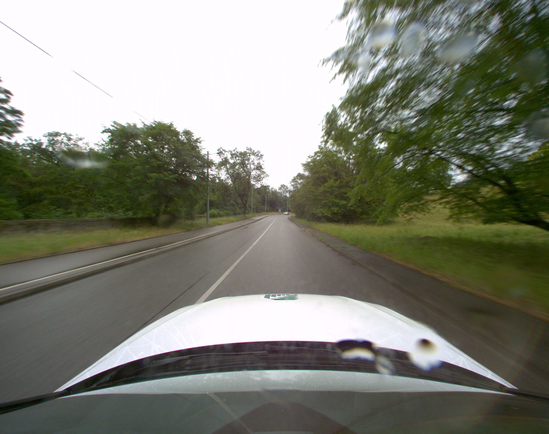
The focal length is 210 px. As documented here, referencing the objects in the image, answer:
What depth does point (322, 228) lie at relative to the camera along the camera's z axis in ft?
62.5

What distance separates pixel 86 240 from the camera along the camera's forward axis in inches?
353

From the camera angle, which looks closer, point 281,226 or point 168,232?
point 168,232

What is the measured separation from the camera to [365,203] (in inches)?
1093

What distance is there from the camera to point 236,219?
127 ft

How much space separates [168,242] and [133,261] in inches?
171

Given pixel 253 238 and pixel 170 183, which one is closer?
pixel 253 238

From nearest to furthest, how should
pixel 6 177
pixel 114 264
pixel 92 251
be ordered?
pixel 114 264, pixel 92 251, pixel 6 177

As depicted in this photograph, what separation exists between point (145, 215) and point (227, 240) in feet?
45.4

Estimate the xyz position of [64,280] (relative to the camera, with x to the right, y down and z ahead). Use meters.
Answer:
(-5.00, 1.49, 4.80)

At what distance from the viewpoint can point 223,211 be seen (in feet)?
162

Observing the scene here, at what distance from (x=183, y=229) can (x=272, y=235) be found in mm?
7736

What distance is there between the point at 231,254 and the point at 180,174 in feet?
43.7

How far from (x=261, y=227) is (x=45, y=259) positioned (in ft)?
63.6

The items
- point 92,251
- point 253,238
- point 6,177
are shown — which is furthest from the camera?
point 6,177

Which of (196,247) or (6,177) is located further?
(6,177)

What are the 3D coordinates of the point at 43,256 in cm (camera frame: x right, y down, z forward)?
(-784, 133, 688)

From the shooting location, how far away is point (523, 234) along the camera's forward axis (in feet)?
37.6

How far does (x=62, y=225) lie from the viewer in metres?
12.4

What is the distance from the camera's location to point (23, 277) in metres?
4.85

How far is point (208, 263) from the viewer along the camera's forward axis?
21.7 feet

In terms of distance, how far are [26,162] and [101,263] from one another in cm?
2136

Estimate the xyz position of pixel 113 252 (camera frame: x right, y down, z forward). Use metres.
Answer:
(-6.44, 1.41, 8.02)
